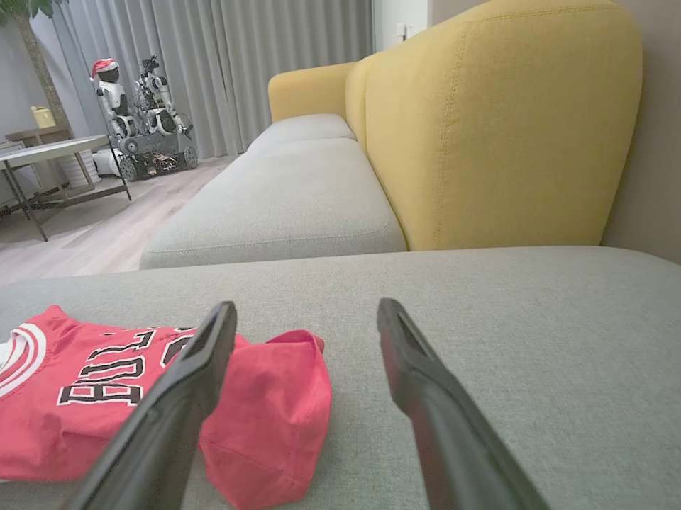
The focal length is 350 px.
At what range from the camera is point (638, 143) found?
1.899ft

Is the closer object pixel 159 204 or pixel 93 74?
pixel 159 204

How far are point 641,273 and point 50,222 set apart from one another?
289.4cm

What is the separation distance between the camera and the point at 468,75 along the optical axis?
21.17 inches

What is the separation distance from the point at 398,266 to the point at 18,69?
153.76 inches

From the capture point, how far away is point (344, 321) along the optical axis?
1.141ft

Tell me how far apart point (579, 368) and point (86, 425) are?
0.36 metres

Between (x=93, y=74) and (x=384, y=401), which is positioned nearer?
(x=384, y=401)

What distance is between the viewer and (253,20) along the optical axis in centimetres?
333.0

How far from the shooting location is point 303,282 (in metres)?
0.43

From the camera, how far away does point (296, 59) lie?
3.48 meters

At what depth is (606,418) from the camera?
0.24 m

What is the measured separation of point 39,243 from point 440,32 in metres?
2.22

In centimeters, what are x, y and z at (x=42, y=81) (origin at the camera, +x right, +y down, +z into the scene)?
(-250.7, -148.9, 274.3)

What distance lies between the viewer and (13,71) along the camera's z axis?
103.91 inches

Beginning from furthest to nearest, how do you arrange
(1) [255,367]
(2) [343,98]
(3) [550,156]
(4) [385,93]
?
(2) [343,98] > (4) [385,93] > (3) [550,156] > (1) [255,367]

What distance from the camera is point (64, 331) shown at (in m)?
0.32

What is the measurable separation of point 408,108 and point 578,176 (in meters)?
0.31

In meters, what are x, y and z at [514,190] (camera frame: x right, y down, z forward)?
(0.273, -0.101, 0.590)

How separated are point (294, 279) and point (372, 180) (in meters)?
0.61

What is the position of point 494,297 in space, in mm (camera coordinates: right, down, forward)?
(159, 46, 379)

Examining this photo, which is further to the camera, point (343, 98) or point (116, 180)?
point (116, 180)

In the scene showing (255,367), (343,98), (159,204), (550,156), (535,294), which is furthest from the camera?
(343,98)
